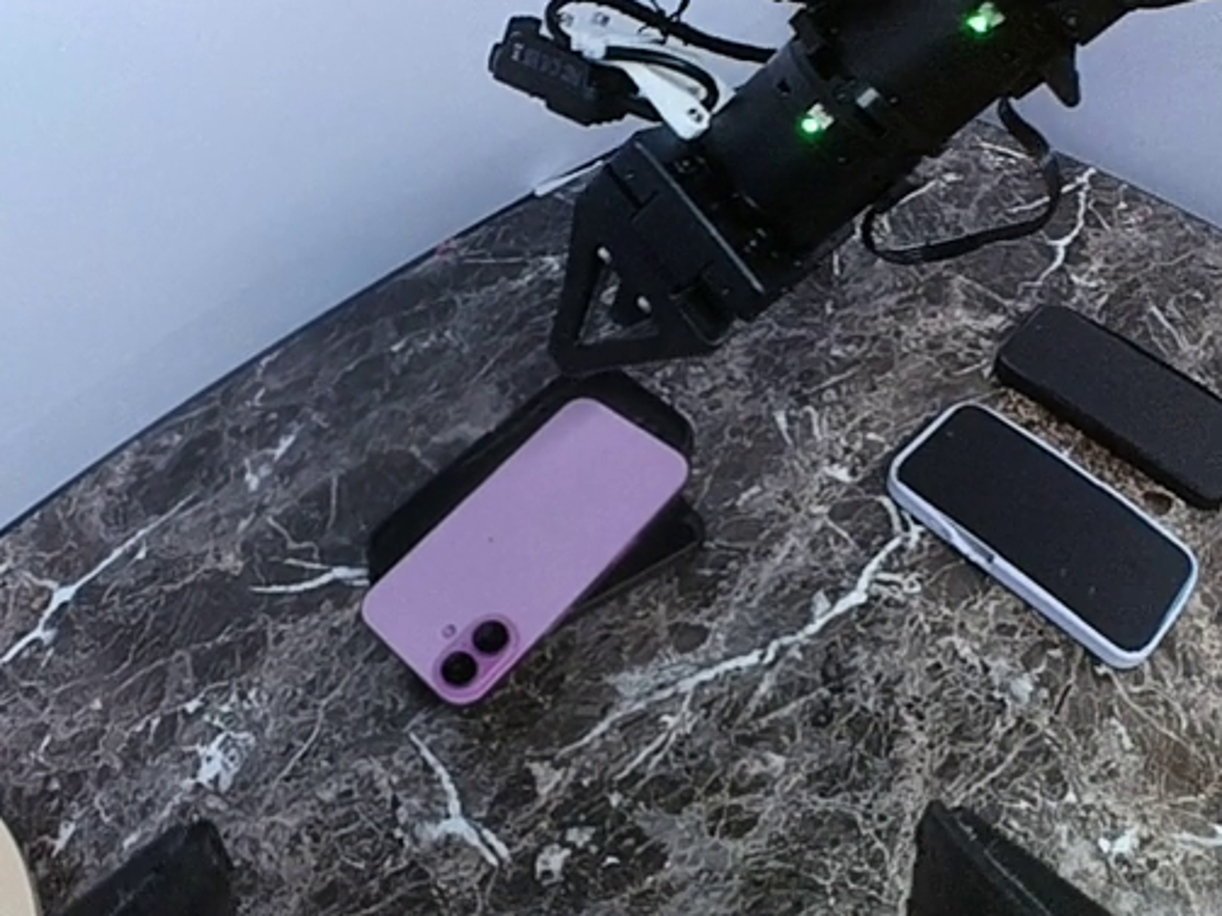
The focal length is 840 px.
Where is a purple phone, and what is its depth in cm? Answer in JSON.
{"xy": [555, 516], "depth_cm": 35.1}
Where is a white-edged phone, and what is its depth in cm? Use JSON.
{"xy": [987, 484], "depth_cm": 35.3}
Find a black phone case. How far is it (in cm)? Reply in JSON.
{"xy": [1089, 375], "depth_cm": 38.6}
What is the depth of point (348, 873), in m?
0.294
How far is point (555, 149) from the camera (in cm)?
63.1
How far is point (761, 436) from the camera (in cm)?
41.4
